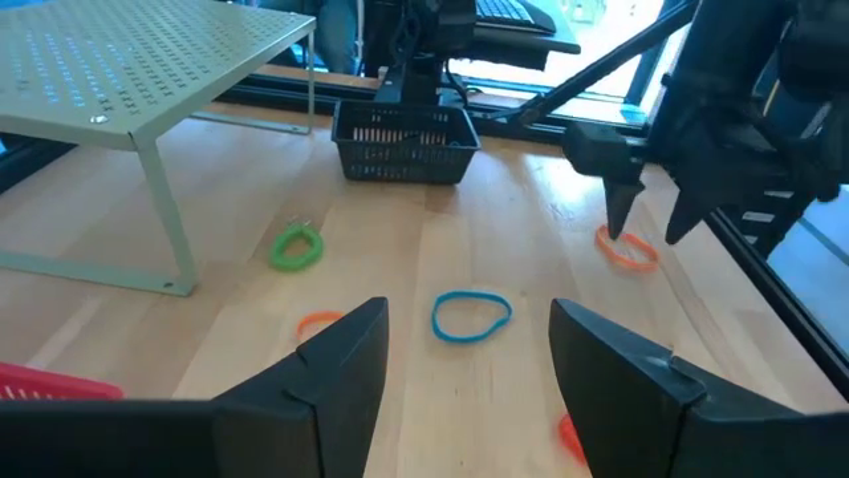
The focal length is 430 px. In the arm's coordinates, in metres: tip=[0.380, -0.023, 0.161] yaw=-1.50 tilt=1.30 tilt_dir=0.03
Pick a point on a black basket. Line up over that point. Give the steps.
Black basket: pixel (407, 144)
Where the gripper would land: below the picture
Error right in the picture ≈ -0.020 m
Error up in the picture ≈ 0.340 m
Picture right, in the arm's axes = (cos(yaw), sin(yaw)) = (cos(-1.50), sin(-1.50)) = (0.071, -0.997)
Picture up, in the arm's axes = (-sin(yaw), cos(yaw)) = (0.997, 0.071)
Move = error right * picture right + error up * picture up = -0.020 * (0.071, -0.997) + 0.340 * (0.997, 0.071) = (0.338, 0.044) m
Target = tip + move = (0.380, -0.023) + (0.338, 0.044) = (0.718, 0.021) m
Length of the move = sqrt(0.338^2 + 0.044^2) = 0.341 m
Lined up before moving (within 0.02 m)? 0.341 >= 0.02, so no
